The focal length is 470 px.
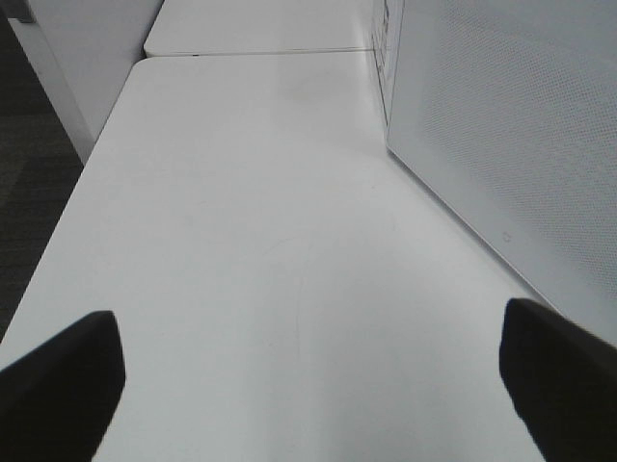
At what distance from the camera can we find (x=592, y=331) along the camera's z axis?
0.355 metres

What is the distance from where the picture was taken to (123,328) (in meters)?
0.401

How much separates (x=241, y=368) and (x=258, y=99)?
1.183 feet

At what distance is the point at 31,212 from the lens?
1.472 meters

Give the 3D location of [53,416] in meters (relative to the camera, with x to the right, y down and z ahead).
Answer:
(-0.048, 0.039, 0.091)

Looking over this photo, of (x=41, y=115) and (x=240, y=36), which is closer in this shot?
(x=240, y=36)

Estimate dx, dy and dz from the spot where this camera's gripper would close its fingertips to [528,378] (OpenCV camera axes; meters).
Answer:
(0.050, 0.006, -0.013)

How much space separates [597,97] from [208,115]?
432mm

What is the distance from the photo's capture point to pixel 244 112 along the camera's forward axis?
1.965 ft

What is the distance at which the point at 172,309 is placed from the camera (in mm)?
411

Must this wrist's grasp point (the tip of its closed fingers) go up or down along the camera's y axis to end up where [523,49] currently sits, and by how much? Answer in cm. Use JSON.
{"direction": "up", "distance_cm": 13.8}

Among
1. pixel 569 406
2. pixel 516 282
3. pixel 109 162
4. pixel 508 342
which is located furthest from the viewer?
pixel 109 162

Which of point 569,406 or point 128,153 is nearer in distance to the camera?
point 569,406

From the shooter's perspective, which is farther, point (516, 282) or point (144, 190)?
point (144, 190)

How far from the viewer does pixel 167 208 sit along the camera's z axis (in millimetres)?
493

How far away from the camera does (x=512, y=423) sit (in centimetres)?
33.5

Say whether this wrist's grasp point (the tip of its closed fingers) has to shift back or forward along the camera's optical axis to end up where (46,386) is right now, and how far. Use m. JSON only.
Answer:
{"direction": "back", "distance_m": 0.031}

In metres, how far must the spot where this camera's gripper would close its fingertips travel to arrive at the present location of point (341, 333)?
0.277

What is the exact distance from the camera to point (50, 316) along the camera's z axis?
1.354 feet

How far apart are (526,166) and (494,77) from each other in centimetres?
7.0

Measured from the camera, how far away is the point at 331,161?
0.529 m

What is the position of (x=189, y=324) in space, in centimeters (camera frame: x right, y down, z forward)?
(-9.8, 9.6, 40.0)

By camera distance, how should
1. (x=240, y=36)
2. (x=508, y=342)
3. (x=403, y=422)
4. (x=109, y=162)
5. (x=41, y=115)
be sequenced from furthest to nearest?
(x=41, y=115), (x=240, y=36), (x=109, y=162), (x=403, y=422), (x=508, y=342)

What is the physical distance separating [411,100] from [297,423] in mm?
302

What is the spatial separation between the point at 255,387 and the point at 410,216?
0.719 ft

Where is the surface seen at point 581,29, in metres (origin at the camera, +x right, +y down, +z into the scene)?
(0.159, -0.104, 0.277)

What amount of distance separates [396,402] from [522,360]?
26.0cm
